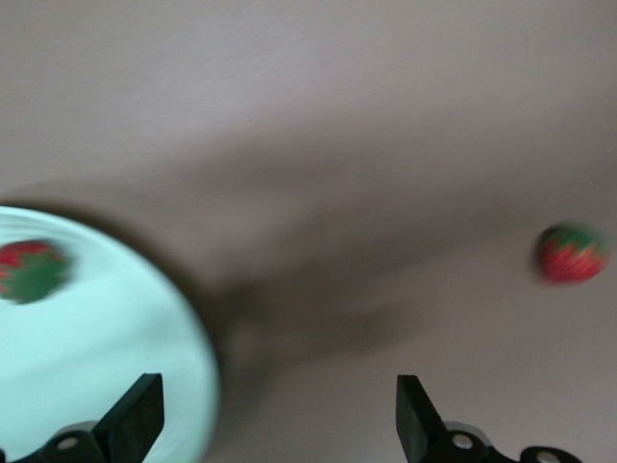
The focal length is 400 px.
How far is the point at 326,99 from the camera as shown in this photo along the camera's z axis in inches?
8.04

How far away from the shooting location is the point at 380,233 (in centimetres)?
22.6

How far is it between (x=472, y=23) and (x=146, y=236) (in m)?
0.20

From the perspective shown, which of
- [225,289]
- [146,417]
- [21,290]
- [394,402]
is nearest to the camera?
[146,417]

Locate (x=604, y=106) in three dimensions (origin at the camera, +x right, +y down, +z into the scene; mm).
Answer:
(165, -70, 220)

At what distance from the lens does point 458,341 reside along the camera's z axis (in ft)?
0.82

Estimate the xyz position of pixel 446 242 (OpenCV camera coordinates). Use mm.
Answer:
(80, 6, 231)

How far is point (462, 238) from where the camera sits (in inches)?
9.12

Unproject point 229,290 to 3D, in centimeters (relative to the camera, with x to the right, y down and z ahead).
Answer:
(-4.5, 3.3, 22.5)

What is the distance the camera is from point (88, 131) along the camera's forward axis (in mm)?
196

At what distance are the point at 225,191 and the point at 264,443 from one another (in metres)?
0.17

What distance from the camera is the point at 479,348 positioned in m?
0.25

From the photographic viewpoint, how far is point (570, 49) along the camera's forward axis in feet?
0.69

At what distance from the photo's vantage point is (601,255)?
0.719 ft

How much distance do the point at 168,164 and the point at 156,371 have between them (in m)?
0.12

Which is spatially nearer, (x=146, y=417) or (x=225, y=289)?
(x=146, y=417)

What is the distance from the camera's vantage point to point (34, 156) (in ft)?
0.65

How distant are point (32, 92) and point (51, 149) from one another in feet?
0.09

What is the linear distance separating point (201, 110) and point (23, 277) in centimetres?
11.7

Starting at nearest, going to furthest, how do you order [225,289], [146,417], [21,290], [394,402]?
[146,417] → [21,290] → [225,289] → [394,402]

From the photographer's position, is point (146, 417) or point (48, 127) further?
point (48, 127)

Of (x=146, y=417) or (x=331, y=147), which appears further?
(x=331, y=147)

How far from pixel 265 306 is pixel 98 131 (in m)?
0.13
